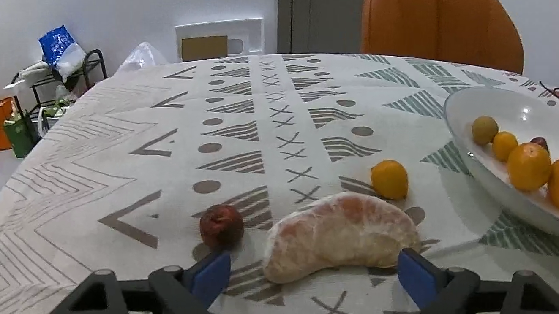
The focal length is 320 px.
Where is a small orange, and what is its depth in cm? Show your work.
Location: (389, 178)
Endpoints: (370, 180), (408, 180)
Size in pixels = 408 − 370 = 38 px
True size ≈ 2.5 cm
Distance = focal length × true size / size in pixels = 320 × 2.5 / 38 = 21.1 cm
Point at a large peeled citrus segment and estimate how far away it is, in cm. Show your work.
Location: (340, 236)
Endpoints: (265, 245), (414, 222)
Size in pixels = √((414 − 265)² + (245 − 222)²) = 151 px
True size ≈ 8.2 cm
Distance = focal length × true size / size in pixels = 320 × 8.2 / 151 = 17.4 cm
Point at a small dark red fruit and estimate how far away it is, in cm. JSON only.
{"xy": [220, 226], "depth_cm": 16.0}
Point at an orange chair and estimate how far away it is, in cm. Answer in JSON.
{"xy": [439, 12], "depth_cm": 64.4}
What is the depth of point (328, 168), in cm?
21.7
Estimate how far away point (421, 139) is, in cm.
25.9
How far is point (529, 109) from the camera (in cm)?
27.6
